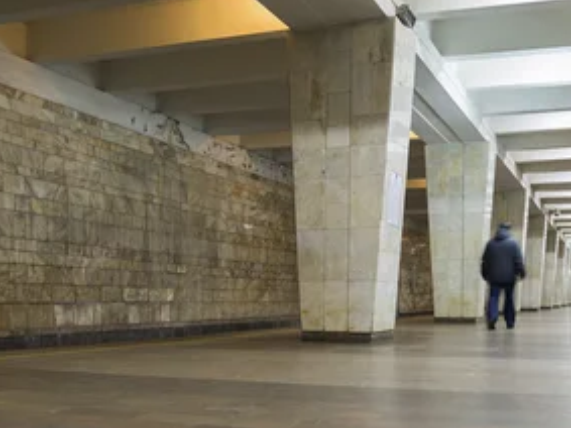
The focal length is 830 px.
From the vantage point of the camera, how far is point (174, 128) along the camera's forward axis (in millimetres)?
18775

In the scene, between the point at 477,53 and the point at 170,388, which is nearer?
the point at 170,388

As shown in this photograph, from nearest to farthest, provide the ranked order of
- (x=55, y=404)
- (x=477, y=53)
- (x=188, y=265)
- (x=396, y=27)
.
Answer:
(x=55, y=404)
(x=396, y=27)
(x=477, y=53)
(x=188, y=265)

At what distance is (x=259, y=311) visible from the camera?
2269 centimetres

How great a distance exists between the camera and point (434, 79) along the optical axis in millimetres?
15455

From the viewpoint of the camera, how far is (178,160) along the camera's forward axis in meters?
18.8

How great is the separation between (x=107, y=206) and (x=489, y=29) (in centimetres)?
784

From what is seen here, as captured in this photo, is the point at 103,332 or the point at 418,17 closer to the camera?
the point at 418,17

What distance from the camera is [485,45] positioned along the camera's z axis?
1500 cm

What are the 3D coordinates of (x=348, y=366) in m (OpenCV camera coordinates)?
(0.63, 1.53, 8.33)

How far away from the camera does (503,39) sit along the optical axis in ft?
48.4

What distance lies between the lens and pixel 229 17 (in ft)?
45.0

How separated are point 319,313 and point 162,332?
19.3 ft

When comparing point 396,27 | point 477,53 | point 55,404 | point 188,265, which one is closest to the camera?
point 55,404

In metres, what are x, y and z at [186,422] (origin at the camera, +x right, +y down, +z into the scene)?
(-0.55, 1.17, 4.64)

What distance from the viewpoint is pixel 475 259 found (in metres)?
20.4

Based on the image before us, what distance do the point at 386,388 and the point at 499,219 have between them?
24.9m

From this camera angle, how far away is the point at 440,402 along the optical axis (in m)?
5.50

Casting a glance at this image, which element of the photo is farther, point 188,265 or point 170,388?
point 188,265

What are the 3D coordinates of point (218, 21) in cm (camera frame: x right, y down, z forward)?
(-109, -317, 1373)

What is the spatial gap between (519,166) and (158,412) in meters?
24.6

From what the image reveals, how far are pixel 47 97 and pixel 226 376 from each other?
9.06m

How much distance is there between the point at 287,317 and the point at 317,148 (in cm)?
1273
